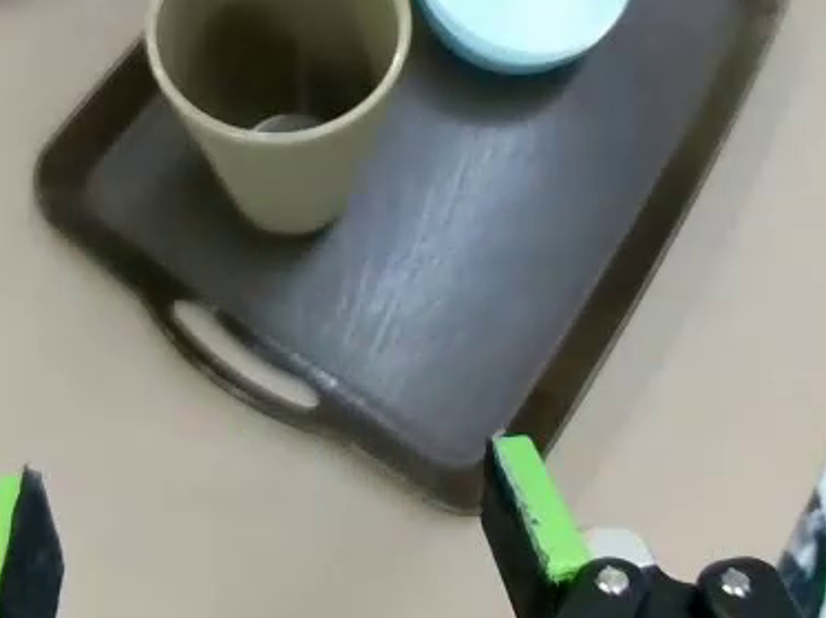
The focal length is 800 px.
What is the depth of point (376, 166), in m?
0.418
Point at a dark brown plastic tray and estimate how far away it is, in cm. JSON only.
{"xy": [451, 314], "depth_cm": 39.8}
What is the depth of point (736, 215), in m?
0.424
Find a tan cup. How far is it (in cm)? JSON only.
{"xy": [279, 18], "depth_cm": 33.0}
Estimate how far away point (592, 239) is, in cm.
41.1
